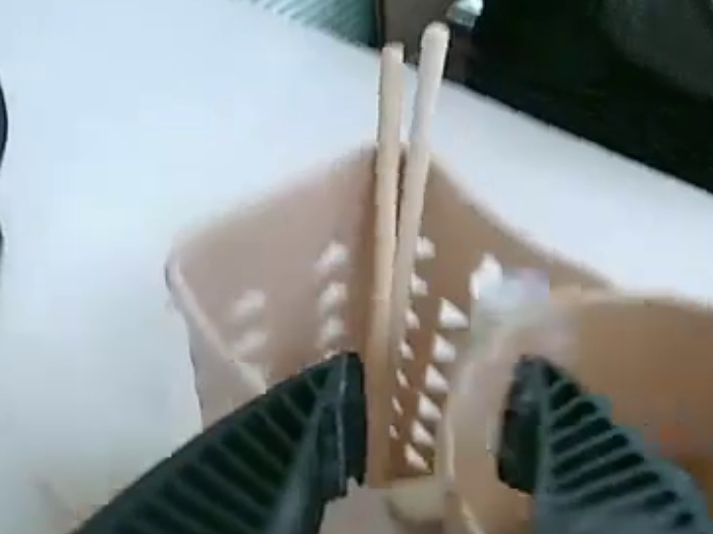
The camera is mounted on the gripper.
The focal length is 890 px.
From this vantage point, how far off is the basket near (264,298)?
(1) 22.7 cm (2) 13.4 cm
1
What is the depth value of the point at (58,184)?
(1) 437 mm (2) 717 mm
1
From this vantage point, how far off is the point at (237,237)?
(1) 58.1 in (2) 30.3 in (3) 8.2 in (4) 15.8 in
3
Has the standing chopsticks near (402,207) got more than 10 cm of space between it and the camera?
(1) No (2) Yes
2
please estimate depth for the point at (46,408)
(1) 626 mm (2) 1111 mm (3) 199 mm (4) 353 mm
4
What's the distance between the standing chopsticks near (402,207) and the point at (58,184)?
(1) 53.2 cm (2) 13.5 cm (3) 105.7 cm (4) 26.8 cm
4
